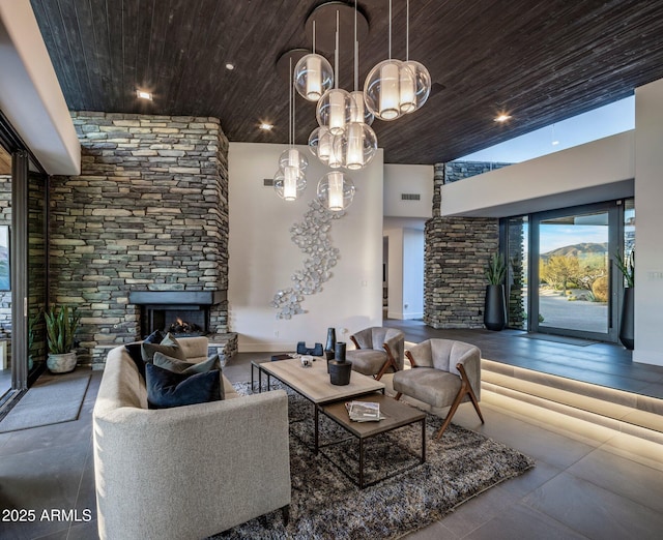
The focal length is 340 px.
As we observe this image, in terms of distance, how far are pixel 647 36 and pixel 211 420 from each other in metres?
4.95

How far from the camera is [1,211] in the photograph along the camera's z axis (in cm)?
407

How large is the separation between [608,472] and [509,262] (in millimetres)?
5357

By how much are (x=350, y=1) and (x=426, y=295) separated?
240 inches

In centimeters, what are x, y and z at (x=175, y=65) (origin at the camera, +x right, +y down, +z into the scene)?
(-174, -228, 380)

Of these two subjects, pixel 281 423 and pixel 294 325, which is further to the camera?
pixel 294 325

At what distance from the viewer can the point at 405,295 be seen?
891 cm

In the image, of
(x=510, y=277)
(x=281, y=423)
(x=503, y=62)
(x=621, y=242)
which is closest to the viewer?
(x=281, y=423)

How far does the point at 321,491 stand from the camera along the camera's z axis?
216cm

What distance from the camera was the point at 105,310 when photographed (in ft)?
16.6

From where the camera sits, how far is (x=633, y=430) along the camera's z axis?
3.03 meters

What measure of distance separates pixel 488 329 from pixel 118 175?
7.21m

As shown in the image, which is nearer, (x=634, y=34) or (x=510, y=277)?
(x=634, y=34)

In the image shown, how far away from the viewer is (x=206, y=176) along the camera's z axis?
5.24 meters

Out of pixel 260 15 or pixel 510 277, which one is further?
pixel 510 277

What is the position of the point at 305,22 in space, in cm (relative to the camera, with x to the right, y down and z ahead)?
(-24, -227, 312)

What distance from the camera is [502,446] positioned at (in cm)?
273

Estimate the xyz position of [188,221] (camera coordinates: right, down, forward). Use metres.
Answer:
(-2.19, -0.73, 5.19)

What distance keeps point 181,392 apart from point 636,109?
19.3 ft

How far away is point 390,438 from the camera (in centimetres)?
286

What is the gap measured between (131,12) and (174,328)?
3976 mm

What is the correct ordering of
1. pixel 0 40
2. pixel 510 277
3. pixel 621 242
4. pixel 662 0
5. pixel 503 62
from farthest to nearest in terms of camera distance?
pixel 510 277
pixel 621 242
pixel 503 62
pixel 662 0
pixel 0 40

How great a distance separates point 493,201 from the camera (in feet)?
20.2
